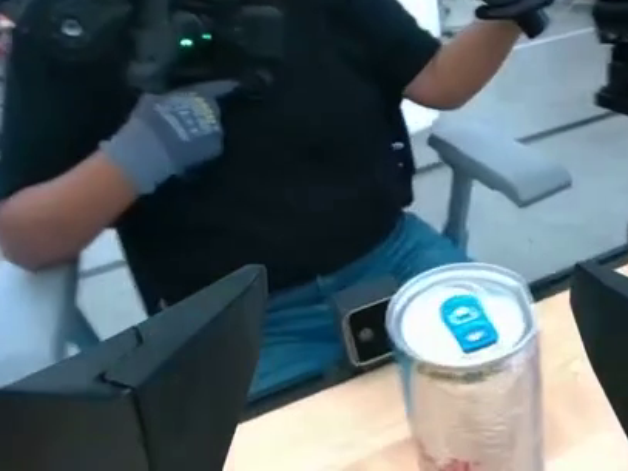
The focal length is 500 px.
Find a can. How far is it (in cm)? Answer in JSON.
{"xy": [460, 314], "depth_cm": 17.3}
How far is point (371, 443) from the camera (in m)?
0.281
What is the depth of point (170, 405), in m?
0.067
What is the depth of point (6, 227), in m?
0.433
